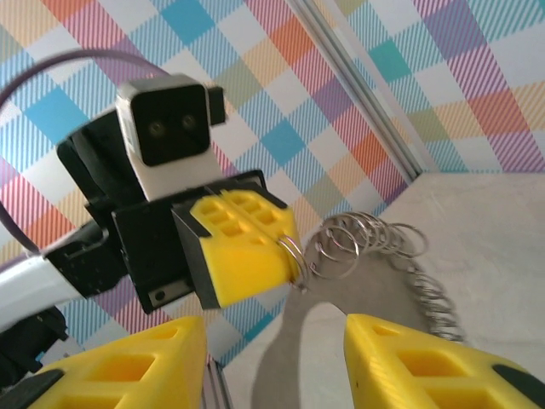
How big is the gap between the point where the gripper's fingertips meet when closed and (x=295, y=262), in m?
0.05

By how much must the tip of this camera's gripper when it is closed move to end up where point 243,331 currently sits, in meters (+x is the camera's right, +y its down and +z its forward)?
(-0.063, 0.284, 0.751)

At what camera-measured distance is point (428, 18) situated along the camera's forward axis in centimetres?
59.3

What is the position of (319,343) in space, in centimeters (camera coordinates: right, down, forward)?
(9.7, 26.0, 62.8)

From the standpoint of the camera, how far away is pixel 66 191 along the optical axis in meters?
0.70

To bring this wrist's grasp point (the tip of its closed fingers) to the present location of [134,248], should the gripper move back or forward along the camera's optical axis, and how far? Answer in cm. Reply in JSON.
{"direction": "forward", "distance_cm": 9.0}

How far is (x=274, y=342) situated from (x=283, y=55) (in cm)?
66.6

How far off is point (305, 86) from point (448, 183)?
0.41 meters

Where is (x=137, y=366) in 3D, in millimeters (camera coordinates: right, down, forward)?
(-29, 36, 73)

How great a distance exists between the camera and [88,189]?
0.27 m

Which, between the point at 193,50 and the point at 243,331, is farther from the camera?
the point at 243,331

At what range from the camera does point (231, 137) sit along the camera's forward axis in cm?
79.0

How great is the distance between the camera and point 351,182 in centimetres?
89.6

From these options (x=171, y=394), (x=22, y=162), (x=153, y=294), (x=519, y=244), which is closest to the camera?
(x=171, y=394)

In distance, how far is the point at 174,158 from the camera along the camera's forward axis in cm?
18.8

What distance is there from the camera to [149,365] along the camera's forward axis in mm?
72

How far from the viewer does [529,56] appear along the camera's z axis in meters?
0.51

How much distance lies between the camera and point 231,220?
0.16m

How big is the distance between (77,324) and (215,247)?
0.73 meters

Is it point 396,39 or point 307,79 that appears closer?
point 396,39

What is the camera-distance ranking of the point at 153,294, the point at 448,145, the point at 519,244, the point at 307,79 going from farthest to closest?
the point at 307,79, the point at 448,145, the point at 519,244, the point at 153,294

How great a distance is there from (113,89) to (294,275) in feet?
2.36

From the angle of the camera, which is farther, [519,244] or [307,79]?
[307,79]

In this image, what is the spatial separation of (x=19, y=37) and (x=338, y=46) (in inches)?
27.05

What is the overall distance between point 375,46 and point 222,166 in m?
0.44

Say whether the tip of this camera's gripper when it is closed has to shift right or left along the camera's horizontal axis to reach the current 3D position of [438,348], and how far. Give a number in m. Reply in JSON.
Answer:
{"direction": "right", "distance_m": 0.034}

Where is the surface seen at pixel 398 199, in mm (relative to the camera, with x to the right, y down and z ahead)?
(333, -15, 852)
